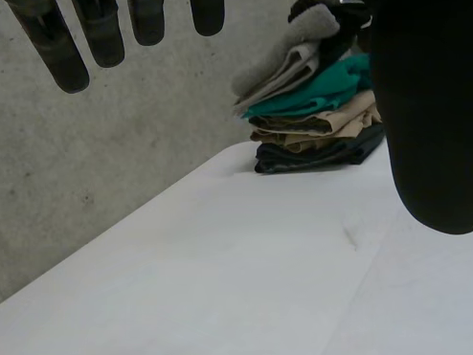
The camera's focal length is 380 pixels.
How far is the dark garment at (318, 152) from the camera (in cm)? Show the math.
True size ≈ 21.0 cm
Opposite edges: (257, 163), (380, 142)
Size in the image = √((380 − 257)² + (163 − 142)²) = 125 px
Distance from the camera = focal length × true size / size in the image = 380 × 21.0 / 125 = 63.8 cm
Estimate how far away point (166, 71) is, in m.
0.90
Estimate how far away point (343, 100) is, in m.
0.57
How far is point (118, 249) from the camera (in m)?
0.63
